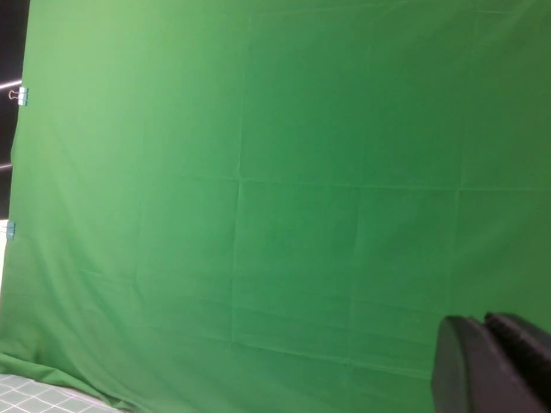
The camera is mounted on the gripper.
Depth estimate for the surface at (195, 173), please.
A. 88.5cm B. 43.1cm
A

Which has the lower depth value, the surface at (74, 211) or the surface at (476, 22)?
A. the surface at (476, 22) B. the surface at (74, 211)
A

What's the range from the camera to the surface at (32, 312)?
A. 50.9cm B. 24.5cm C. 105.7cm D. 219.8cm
C

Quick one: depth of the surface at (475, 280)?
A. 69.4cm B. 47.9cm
A

